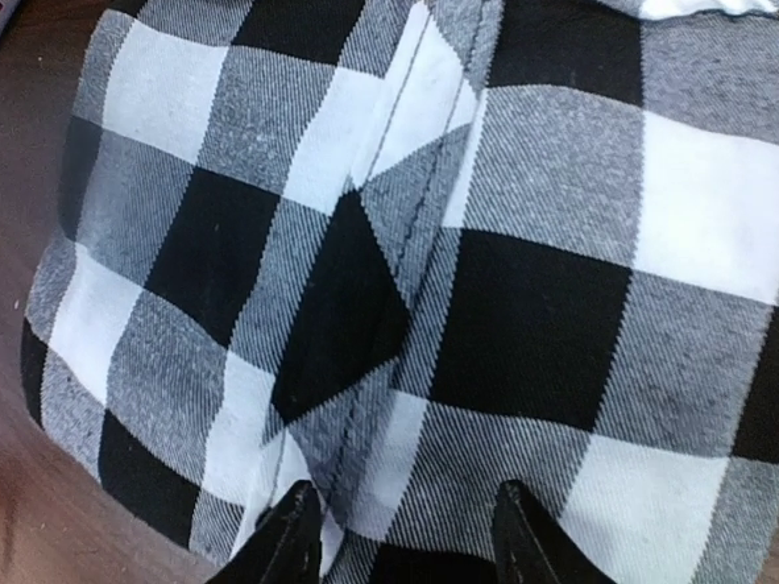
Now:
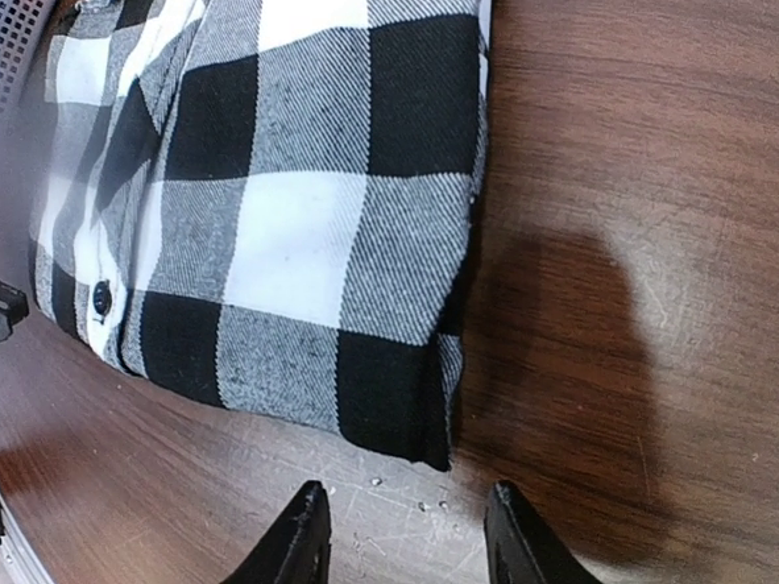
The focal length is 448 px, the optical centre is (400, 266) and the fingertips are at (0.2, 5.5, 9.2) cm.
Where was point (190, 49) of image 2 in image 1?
[466, 179]
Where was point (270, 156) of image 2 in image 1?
[643, 424]
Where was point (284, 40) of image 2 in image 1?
[681, 278]
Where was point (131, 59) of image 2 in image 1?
[319, 136]
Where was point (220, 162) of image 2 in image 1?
[540, 400]
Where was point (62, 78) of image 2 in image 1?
[119, 89]
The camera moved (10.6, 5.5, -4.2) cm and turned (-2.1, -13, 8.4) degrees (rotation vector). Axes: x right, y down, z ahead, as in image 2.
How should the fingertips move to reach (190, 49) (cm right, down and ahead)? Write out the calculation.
In image 1: (466, 179)
Lens distortion: too large to triangulate
Depth ≈ 13.8 cm
Right of the camera ≈ -7.7 cm
Down from the camera ≈ -7.9 cm
Offset = (right, down, depth) - fingertips = (-7.7, -7.9, 13.8) - (0.2, 5.5, 9.2) = (-7.9, -13.4, 4.6) cm
Between the fingers? no
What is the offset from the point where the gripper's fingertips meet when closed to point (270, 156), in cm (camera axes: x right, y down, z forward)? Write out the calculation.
In image 1: (643, 424)
Lens distortion: large, but it has little effect on this depth
With the camera's turn undone = (643, 424) rotated by (2.1, 13, -8.4) degrees = (816, 381)
Disparity in x = 816 - 270 = 546 px
Pixels from centre = 816 - 400 = 416 px
Depth = (focal length * move right - pixels from centre * move ahead) / disparity = (448 * 10.6 - 416 * (-4.2)) / 546 = (4748.8 - (-1747.2)) / 546 = 6496 / 546 = 11.9 cm
Right of the camera ≈ -3.6 cm
Down from the camera ≈ -3.1 cm
Offset = (right, down, depth) - fingertips = (-3.6, -3.1, 11.9) - (0.2, 5.5, 9.2) = (-3.8, -8.6, 2.7) cm
Between the fingers? no
